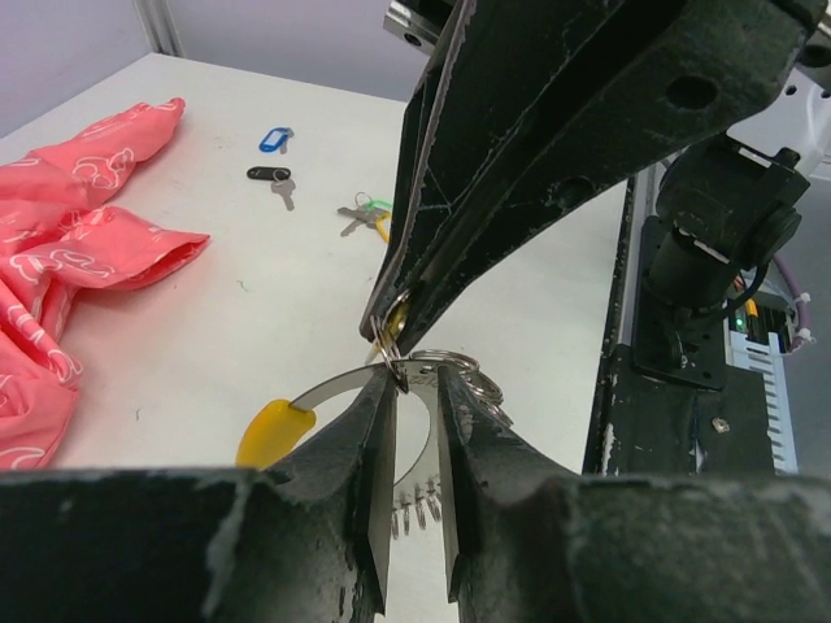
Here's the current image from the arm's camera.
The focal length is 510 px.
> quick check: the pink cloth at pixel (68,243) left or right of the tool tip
left
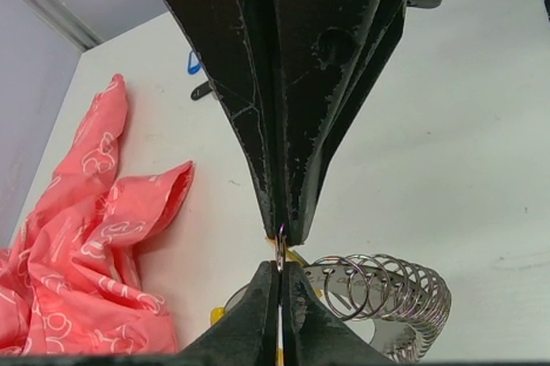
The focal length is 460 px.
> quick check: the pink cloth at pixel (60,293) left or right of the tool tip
left
